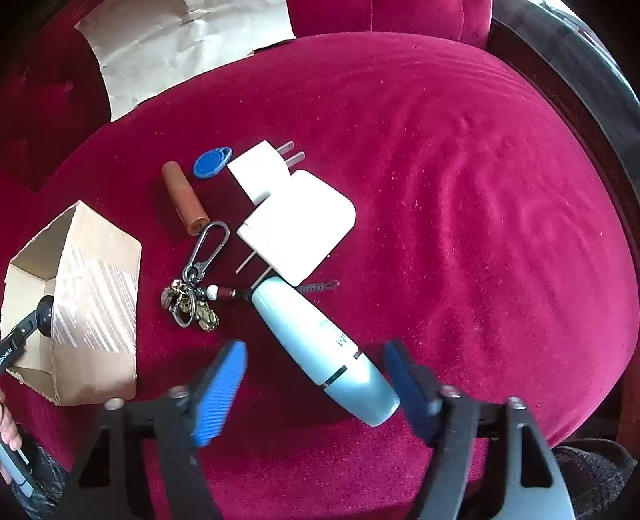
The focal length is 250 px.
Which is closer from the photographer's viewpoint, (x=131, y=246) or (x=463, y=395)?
(x=463, y=395)

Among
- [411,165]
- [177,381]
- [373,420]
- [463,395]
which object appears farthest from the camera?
[411,165]

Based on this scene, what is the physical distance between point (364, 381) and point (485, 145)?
212 mm

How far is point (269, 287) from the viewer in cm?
11.9

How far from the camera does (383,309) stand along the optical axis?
12.9cm

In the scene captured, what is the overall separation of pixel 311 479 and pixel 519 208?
24.0 centimetres

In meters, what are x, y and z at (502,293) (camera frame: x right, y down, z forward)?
(0.120, 0.011, 0.125)

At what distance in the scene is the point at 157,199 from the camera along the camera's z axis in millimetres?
162

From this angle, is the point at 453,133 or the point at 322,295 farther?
the point at 453,133

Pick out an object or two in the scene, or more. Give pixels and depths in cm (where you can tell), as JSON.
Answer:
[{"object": "box", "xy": [96, 288]}, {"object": "large white charger", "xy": [300, 236], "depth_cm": 11.7}, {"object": "blue key fob", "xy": [212, 162], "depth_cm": 15.9}, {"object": "carabiner", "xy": [196, 288], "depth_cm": 13.1}, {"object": "small white plug", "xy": [260, 168], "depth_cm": 13.0}, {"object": "brown cylinder", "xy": [184, 196], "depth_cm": 14.4}]

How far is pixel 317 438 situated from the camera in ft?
0.370

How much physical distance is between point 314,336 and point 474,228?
0.414ft

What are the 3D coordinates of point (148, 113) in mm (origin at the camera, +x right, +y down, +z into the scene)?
(-220, -212, 206)

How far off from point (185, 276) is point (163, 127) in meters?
0.188

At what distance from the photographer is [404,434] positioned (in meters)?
0.109

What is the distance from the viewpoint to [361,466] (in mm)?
106

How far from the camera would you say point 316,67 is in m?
0.189

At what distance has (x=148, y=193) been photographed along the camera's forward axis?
0.165 meters
